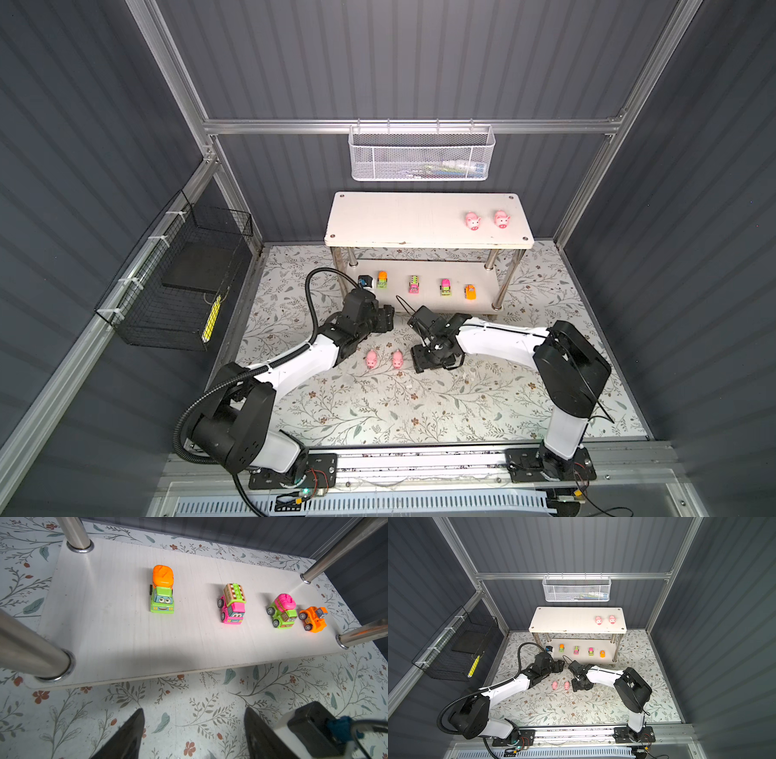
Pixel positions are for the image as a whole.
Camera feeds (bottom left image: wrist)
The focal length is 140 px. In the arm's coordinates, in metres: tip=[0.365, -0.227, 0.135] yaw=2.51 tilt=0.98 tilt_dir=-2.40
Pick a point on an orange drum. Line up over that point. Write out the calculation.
Orange drum: pixel (163, 576)
Spot straight below the gripper: (170, 716)
Offset right in the image ≈ -0.032 m
Offset up in the image ≈ 0.137 m
Image right, in the arm's axes = (cos(yaw), sin(yaw)) = (cos(2.51), sin(2.51)) = (-0.807, 0.590)
Image up, in the arm's axes = (-sin(yaw), cos(yaw)) = (-0.590, -0.807)
Move = offset right × image right + offset up × image up = -0.032 × (-0.807, 0.590) + 0.137 × (-0.590, -0.807) = (-0.055, -0.129) m
Target = tip + move = (0.365, -0.227) + (-0.055, -0.129) = (0.310, -0.356) m
Length of the move = √((-0.055)² + (-0.129)²) = 0.140 m
Lined up before the move (within 0.02 m)? 0.140 ≥ 0.02, so no
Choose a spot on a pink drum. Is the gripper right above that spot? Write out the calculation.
Pink drum: pixel (286, 601)
Spot straight below the gripper: (170, 716)
Offset right in the image ≈ 0.161 m
Offset up in the image ≈ 0.150 m
Image right, in the arm's axes = (cos(yaw), sin(yaw)) = (cos(2.51), sin(2.51)) = (-0.807, 0.590)
Image up, in the arm's axes = (-sin(yaw), cos(yaw)) = (-0.590, -0.807)
Move = offset right × image right + offset up × image up = 0.161 × (-0.807, 0.590) + 0.150 × (-0.590, -0.807) = (-0.218, -0.026) m
Target = tip + move = (0.365, -0.227) + (-0.218, -0.026) = (0.147, -0.253) m
Length of the move = √((-0.218)² + (-0.026)²) = 0.220 m
Lined up (within 0.02 m)? 0.220 ≥ 0.02, so no
